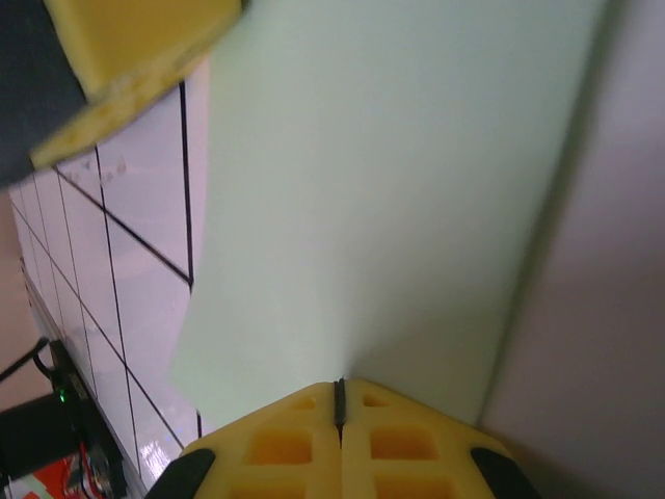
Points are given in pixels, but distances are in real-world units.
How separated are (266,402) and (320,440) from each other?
0.07 metres

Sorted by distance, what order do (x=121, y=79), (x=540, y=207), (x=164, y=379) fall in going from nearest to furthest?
(x=540, y=207) < (x=121, y=79) < (x=164, y=379)

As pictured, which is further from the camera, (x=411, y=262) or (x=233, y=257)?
(x=233, y=257)

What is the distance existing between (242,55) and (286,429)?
0.278 feet

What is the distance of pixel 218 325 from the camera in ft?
0.46

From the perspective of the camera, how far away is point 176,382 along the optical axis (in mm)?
188

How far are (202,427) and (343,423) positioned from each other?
0.13m

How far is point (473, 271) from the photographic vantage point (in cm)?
6.7

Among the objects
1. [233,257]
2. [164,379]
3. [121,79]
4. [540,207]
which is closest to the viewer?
[540,207]

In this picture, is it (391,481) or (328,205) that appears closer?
(391,481)

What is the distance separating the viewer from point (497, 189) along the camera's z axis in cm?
6.1

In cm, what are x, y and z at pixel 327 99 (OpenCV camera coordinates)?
(-0.1, -3.1, 8.2)

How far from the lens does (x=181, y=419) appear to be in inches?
7.66

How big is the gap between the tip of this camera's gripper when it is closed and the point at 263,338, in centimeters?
3.7

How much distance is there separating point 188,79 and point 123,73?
0.05m

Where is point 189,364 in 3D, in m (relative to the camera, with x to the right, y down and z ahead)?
(-0.059, 0.046, 0.171)

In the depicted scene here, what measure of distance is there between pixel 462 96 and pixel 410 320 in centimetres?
4.0

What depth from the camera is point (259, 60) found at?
95 millimetres

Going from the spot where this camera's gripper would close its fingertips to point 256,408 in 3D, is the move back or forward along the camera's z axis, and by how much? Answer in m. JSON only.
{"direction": "forward", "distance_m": 0.041}

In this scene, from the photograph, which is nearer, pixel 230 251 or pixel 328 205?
pixel 328 205

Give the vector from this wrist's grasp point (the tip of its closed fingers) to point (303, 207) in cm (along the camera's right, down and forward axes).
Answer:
(-0.9, -4.5, 0.1)

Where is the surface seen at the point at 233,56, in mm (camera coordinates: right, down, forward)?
(-25, -49, 102)

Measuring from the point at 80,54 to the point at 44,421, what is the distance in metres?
0.40

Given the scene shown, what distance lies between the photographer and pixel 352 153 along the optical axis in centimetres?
8.0

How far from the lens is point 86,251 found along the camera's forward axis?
0.27 metres

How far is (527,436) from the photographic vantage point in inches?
2.58

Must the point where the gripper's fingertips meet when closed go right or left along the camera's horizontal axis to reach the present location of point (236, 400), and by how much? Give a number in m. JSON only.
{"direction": "left", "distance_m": 0.036}
